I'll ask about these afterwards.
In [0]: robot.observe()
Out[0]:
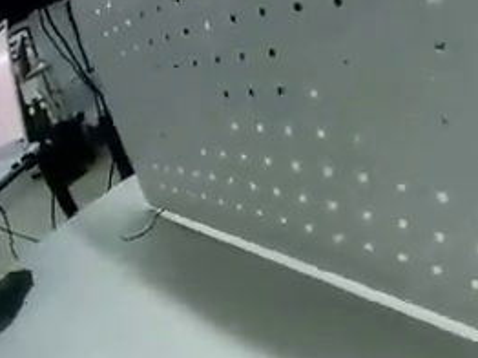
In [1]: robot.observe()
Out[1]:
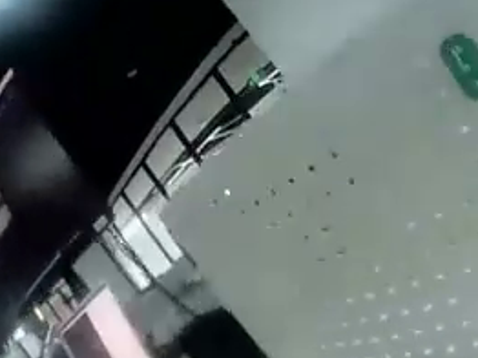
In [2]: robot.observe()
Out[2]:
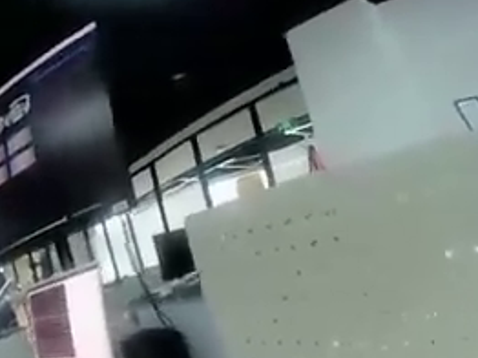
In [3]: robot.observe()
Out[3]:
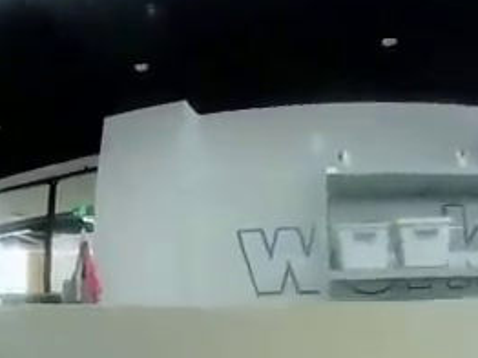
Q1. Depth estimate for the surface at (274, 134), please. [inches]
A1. 114.6 inches

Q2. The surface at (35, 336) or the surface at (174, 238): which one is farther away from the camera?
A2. the surface at (174, 238)

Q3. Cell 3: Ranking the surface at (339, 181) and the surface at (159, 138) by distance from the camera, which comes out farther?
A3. the surface at (159, 138)

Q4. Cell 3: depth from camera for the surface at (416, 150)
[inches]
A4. 103.4 inches

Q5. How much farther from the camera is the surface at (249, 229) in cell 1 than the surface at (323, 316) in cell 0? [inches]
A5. 5.3 inches

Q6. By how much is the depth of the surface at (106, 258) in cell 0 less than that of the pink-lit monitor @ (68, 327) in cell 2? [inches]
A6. 11.8 inches

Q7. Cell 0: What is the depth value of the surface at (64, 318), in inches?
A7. 14.0 inches

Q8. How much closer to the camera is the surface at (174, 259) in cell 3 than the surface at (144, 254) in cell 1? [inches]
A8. 128.5 inches

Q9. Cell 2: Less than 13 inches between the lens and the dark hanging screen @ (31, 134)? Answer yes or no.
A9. no

